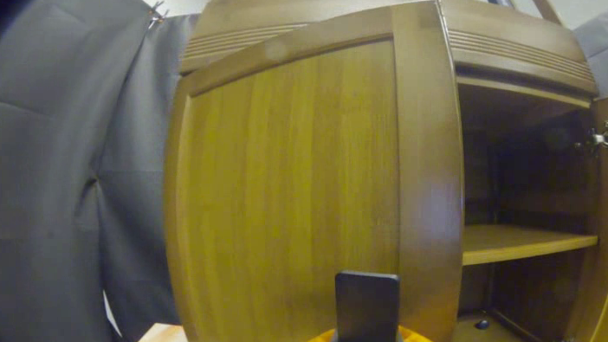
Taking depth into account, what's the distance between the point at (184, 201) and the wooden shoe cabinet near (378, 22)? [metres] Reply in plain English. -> The real-world distance between the point at (184, 201) and the wooden shoe cabinet near (378, 22) is approximately 0.130 m.
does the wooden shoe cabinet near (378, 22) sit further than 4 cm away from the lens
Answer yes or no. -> yes
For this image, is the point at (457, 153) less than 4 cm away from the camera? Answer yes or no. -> no
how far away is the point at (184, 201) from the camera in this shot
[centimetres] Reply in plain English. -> From the lens, the point at (184, 201) is about 13.5 cm away.
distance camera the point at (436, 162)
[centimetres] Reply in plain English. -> In this image, the depth of the point at (436, 162) is roughly 8.1 cm.
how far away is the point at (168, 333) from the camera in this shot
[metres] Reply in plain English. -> The point at (168, 333) is at a depth of 0.180 m.
